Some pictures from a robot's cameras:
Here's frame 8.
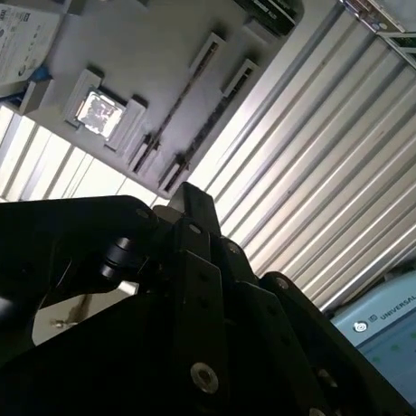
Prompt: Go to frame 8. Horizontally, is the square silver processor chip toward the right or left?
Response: Left

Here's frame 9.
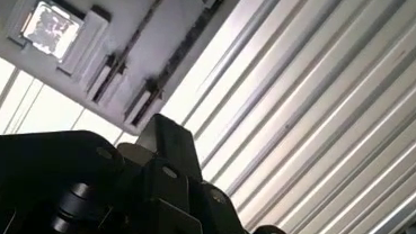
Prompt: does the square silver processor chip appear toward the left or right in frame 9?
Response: Left

